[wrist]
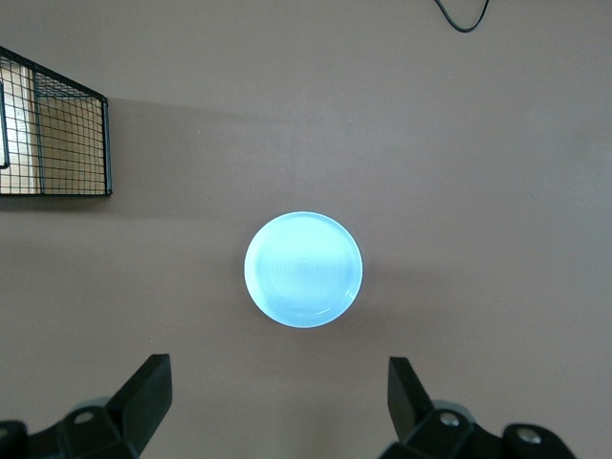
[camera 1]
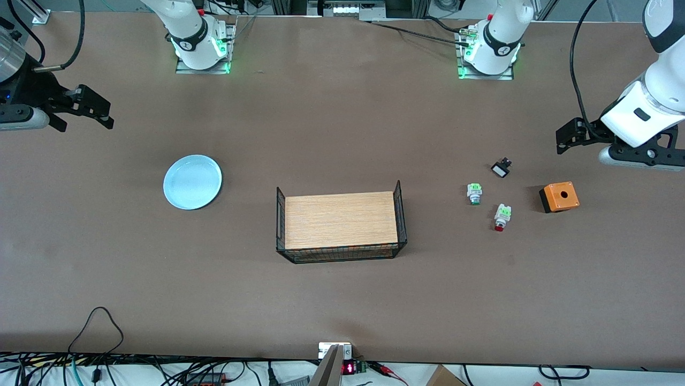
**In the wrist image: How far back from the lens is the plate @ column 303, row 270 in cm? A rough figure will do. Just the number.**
60

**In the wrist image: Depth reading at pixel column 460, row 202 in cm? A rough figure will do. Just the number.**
58

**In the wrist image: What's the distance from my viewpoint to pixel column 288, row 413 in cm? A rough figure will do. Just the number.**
62

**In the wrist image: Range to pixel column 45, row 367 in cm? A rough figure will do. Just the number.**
63

